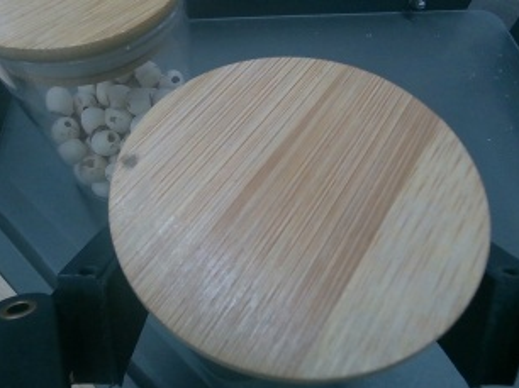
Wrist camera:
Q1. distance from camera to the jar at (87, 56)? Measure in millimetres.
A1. The depth is 89 mm.

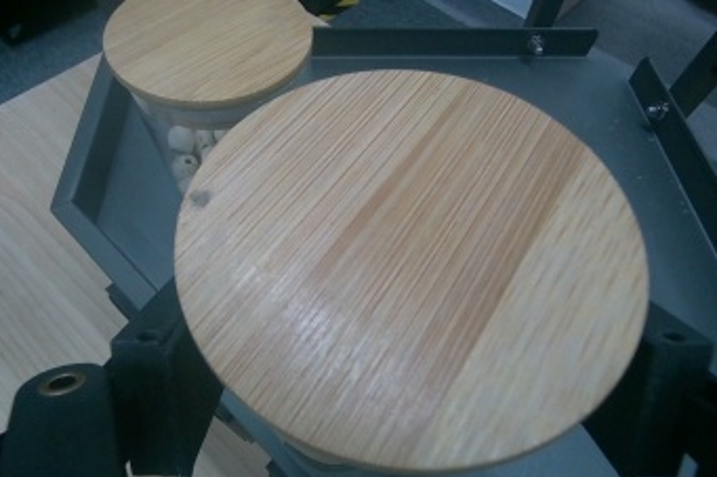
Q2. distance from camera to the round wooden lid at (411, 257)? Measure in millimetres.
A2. The depth is 52 mm.

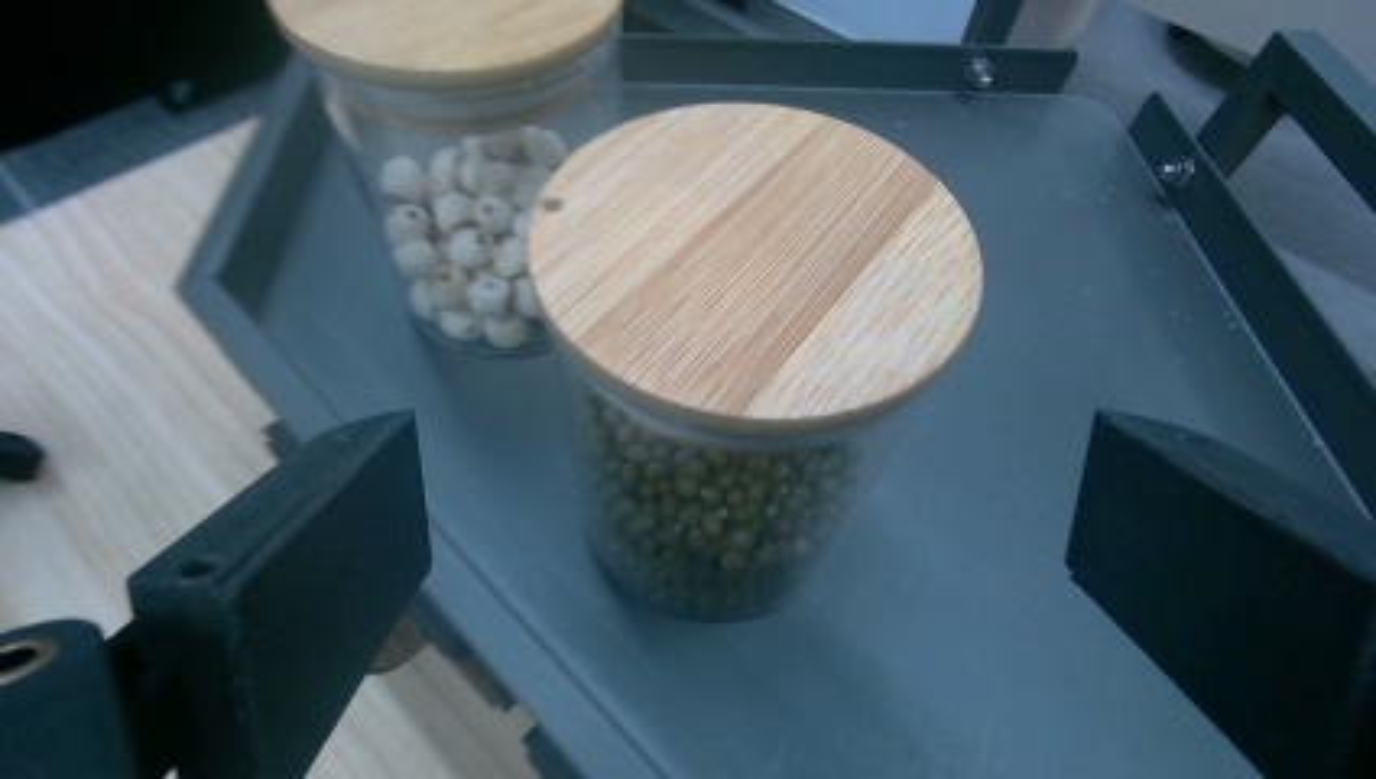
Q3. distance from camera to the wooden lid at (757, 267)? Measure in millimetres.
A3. The depth is 97 mm.

